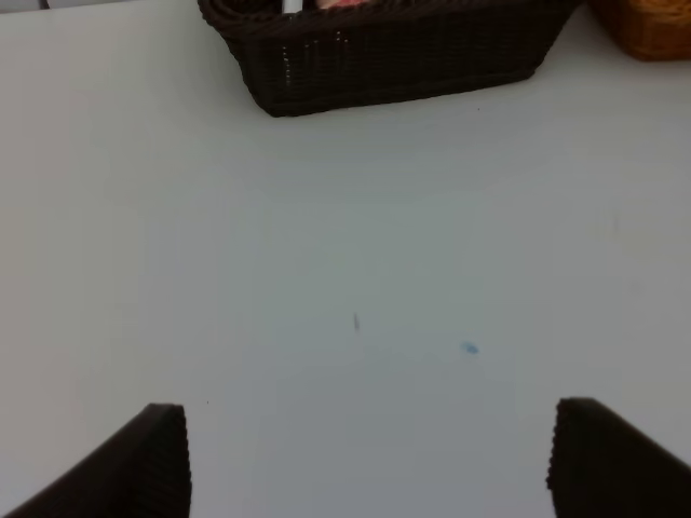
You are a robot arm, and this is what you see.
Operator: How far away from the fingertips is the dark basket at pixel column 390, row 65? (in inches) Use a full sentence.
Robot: Right now, the dark basket at pixel column 390, row 65 is 16.6 inches from the gripper tips.
